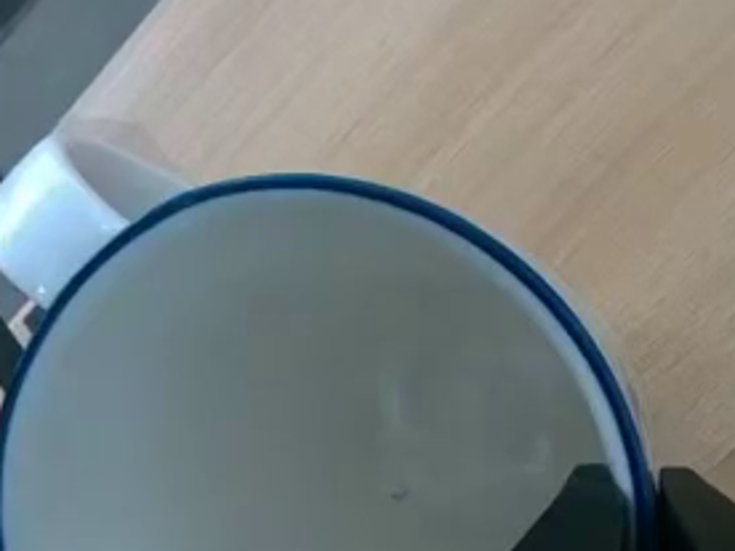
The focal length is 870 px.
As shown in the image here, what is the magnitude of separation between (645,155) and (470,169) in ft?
0.144

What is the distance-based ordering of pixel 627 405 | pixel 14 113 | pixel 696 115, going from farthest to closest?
pixel 14 113 > pixel 696 115 > pixel 627 405

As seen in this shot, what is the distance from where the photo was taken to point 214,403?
0.138 meters

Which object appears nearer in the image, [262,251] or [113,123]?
[262,251]

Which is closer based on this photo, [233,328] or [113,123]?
[233,328]

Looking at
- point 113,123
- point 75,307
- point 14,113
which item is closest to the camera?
point 75,307

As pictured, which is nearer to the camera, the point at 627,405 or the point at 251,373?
the point at 627,405

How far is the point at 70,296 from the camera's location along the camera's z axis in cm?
12.6

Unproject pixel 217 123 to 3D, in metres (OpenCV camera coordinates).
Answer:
(-0.039, -0.041, 0.254)

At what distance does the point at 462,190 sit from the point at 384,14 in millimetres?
51

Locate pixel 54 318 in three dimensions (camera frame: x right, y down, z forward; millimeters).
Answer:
(-41, 6, 127)

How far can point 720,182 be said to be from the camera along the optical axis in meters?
0.188

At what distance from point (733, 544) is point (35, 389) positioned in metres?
0.096

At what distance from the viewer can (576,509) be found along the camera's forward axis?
8.6 centimetres

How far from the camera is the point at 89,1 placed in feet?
5.353

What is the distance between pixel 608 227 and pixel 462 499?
9.0 centimetres

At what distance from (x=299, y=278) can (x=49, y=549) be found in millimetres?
52

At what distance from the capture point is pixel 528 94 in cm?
21.2

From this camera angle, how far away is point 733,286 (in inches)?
7.26

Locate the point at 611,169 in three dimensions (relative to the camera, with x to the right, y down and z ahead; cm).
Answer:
(5.8, -2.5, 20.0)

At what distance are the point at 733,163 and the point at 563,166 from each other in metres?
0.040

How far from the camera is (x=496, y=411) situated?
0.131 metres

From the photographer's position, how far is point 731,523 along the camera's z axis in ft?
0.262
